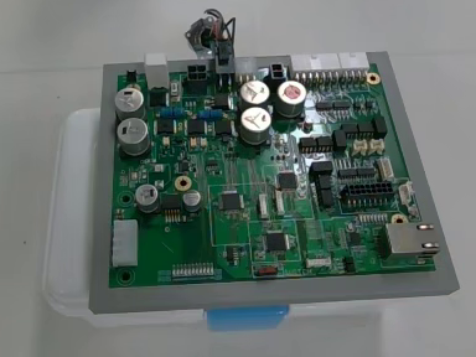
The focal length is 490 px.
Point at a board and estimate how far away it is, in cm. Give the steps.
Location: (274, 207)
Endpoints: (113, 181), (407, 171)
Apparent span = √((407 − 113)² + (181 − 171)²) = 294 px
Real span ≈ 16.9 cm
Distance from the camera = focal length × real span ÷ apparent span = 490 × 16.9 ÷ 294 = 28.2 cm
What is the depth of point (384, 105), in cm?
30.1
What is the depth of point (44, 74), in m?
0.502
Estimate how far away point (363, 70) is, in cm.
30.8
